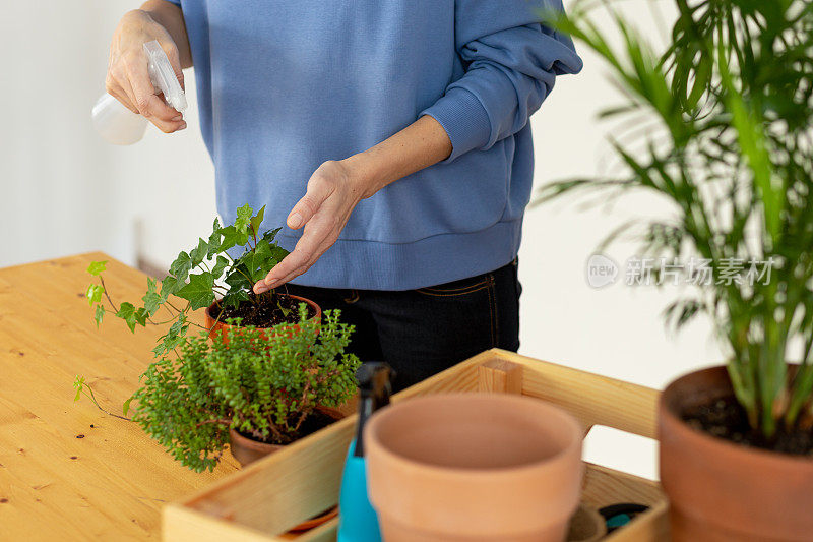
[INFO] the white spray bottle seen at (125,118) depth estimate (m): 1.96
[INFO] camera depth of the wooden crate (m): 1.19
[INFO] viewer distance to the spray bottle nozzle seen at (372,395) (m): 1.13
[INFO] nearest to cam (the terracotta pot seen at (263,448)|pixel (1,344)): terracotta pot seen at (263,448)
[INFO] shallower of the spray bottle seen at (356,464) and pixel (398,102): spray bottle seen at (356,464)
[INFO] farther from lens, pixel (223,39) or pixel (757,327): pixel (223,39)
